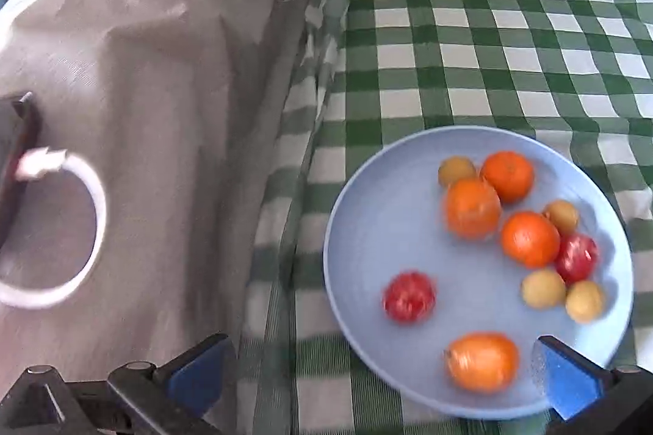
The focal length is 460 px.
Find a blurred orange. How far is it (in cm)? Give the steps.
Position in the image: (482, 361)
Edge pixels: (445, 363), (519, 363)
Apparent size = 519 - 445 = 74 px
Real size: about 4.1 cm
Depth = focal length * real size / apparent size = 460 * 4.1 / 74 = 25.5 cm
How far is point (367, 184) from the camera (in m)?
0.297
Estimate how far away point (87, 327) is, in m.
0.148
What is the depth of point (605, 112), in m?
0.364
